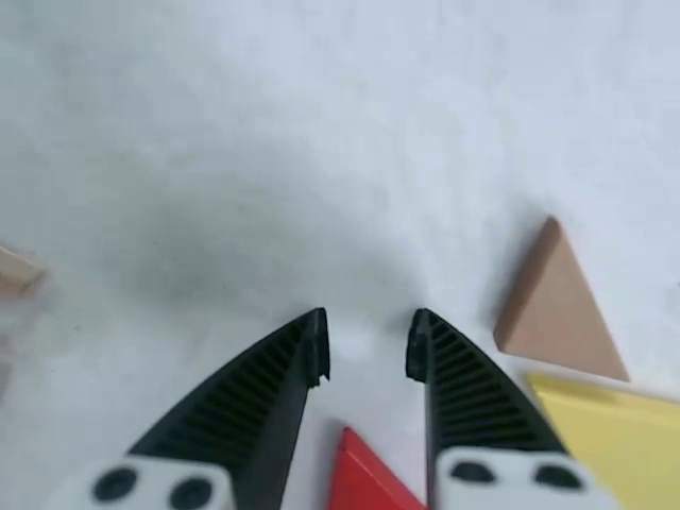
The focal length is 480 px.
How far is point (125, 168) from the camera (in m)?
0.109
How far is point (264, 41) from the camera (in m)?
0.096
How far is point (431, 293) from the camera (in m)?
0.118
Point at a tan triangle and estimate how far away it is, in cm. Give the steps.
Location: (558, 303)
Edge pixels: (494, 341), (593, 297)
Apparent size = √((593 − 494)² + (341 − 297)²) = 108 px
Real size ≈ 2.5 cm
Distance = focal length × real size / apparent size = 480 × 2.5 / 108 = 11.1 cm
